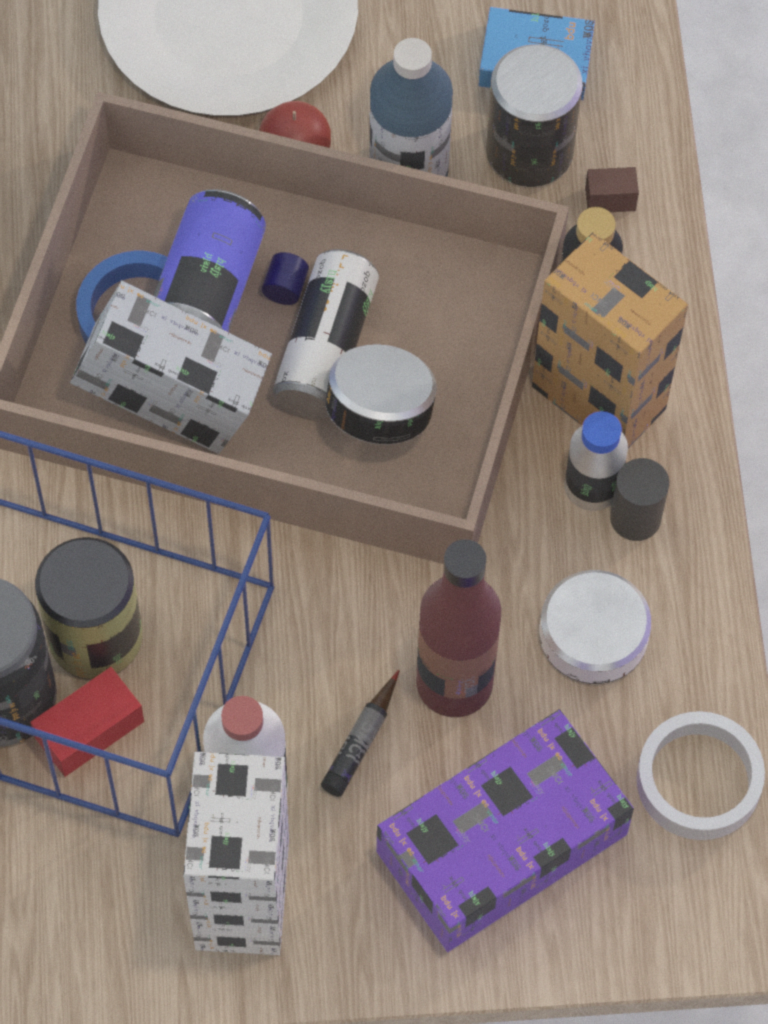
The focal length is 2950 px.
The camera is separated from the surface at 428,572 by 2.32 m.
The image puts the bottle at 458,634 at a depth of 2.14 m.
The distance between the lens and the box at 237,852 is 2.04 m.
